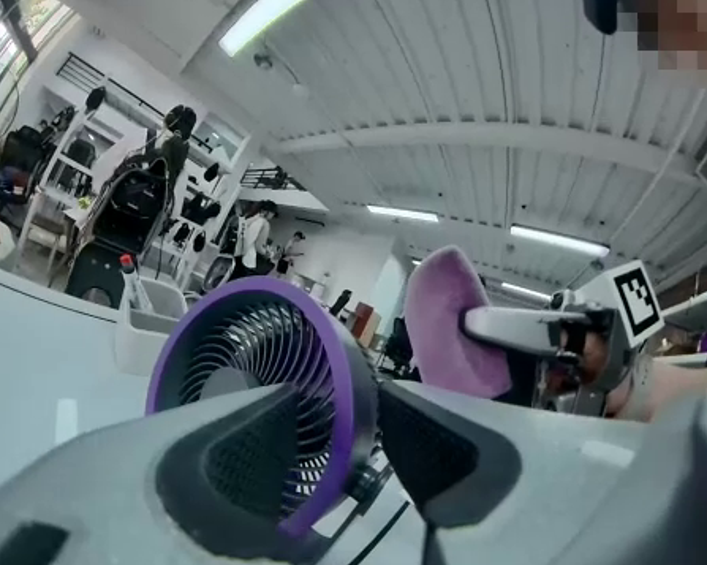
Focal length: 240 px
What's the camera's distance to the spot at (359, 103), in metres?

2.149 metres

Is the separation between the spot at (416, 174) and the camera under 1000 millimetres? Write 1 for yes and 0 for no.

0

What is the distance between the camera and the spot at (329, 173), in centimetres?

397.5 centimetres

